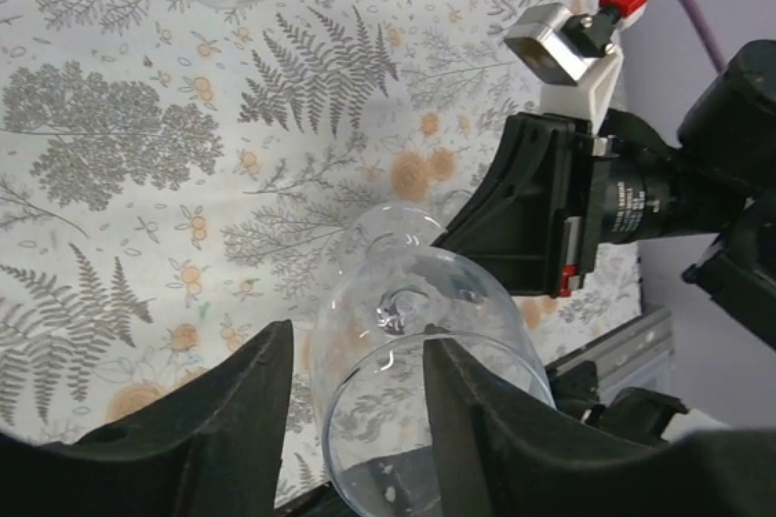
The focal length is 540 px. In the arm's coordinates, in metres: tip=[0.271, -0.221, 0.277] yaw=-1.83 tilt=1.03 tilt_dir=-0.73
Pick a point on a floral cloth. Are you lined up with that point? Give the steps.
Floral cloth: pixel (157, 160)
Where the gripper would land if lowered vertically: (126, 296)
Offset right in the picture ≈ 0.018 m
Offset up in the picture ≈ 0.091 m
Picture right, in the arm's axes = (cos(yaw), sin(yaw)) = (cos(-1.83), sin(-1.83)) = (-0.256, -0.967)
Picture up, in the arm's axes = (-sin(yaw), cos(yaw)) = (0.967, -0.256)
Move = offset right × picture right + offset up × picture up = 0.018 × (-0.256, -0.967) + 0.091 × (0.967, -0.256) = (0.083, -0.041) m
Goal = tip + move = (0.271, -0.221) + (0.083, -0.041) = (0.354, -0.262) m
Length of the move = √(0.083² + (-0.041)²) = 0.093 m
Lined up (within 0.02 m)? 0.093 ≥ 0.02, so no
